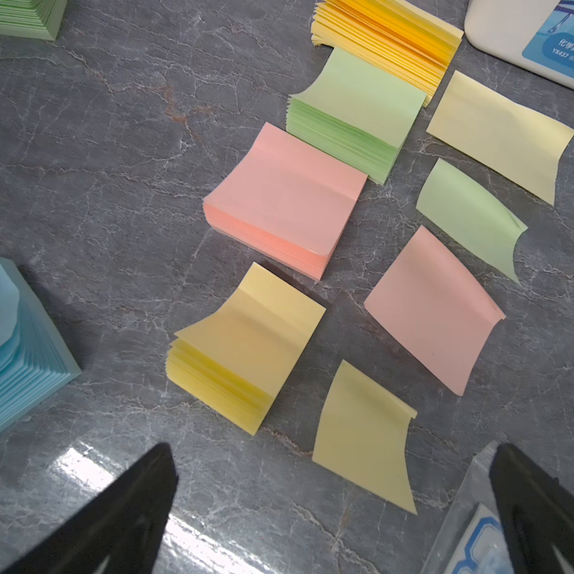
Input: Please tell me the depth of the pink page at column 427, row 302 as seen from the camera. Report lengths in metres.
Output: 0.207 metres
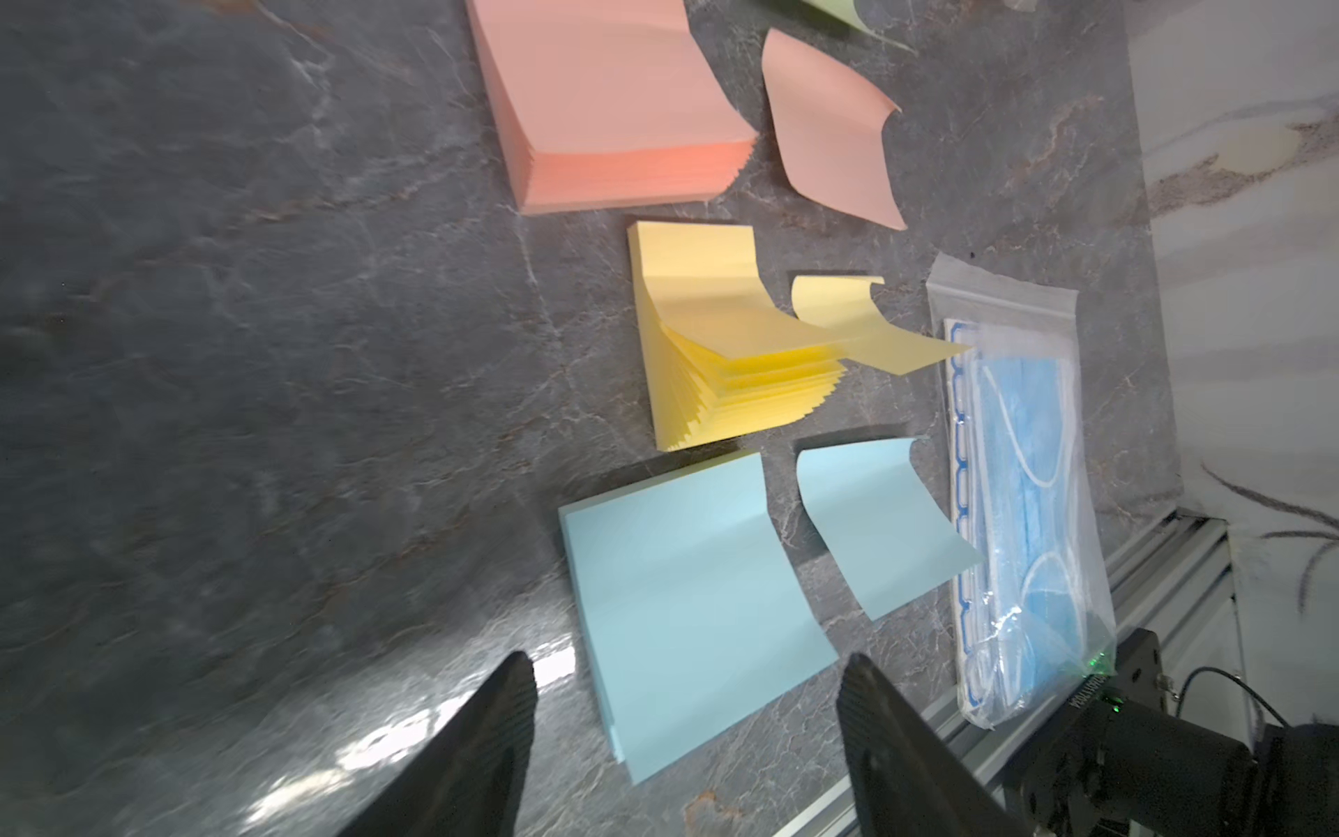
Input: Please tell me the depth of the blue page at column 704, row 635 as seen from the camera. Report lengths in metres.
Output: 0.154 metres
